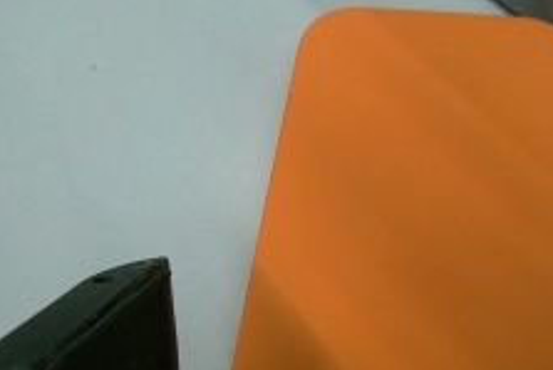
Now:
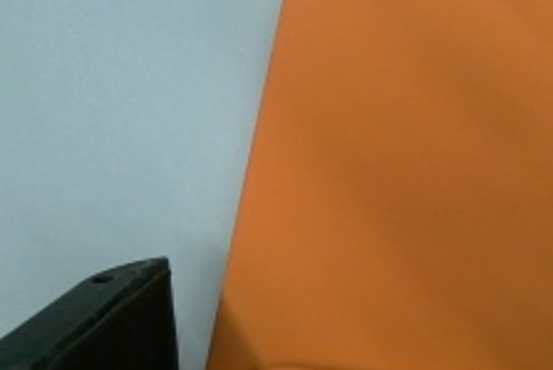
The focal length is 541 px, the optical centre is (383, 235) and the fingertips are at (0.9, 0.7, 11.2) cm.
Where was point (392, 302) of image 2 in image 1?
[380, 344]
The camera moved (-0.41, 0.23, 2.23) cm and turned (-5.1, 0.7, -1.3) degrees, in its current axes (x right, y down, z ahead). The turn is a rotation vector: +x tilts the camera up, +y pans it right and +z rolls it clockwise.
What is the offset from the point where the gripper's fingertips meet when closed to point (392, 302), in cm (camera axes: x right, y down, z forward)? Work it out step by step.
Same point in image 1: (380, 344)
Lens distortion: small
With the camera's turn undone = (380, 344) rotated by (5.1, -0.7, 1.3) degrees = (372, 294)
Disparity in x = 372 - 392 = -20 px
Pixels from centre = 372 - 383 = -11 px
Depth = (focal length * move right - pixels from centre * move ahead) / disparity = (541 * (-0.41) - (-11) * 2.23) / (-20) = (-221.81 - (-24.53)) / (-20) = -197.28 / (-20) = 9.9 cm
Right of the camera = (x - centre x) * depth / focal length = (392 - 383) * 9.9 / 541 = 0.2 cm
Down from the camera = (y - centre y) * depth / focal length = (302 - 235) * 9.9 / 541 = 1.2 cm
Offset = (right, down, depth) - fingertips = (0.2, 1.2, 9.9) - (0.9, 0.7, 11.2) = (-0.7, 0.5, -1.3) cm
Between the fingers? yes
